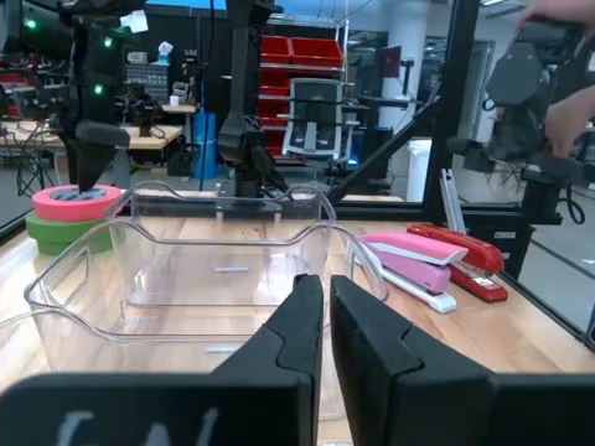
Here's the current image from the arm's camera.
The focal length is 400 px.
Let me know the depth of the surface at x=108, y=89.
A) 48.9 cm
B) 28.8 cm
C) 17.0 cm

A) 48.9 cm

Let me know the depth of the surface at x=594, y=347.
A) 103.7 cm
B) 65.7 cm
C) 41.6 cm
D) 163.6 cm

C) 41.6 cm

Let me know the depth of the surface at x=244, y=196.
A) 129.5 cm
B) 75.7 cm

B) 75.7 cm

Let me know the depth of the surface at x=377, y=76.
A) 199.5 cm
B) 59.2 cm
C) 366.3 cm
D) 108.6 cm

C) 366.3 cm

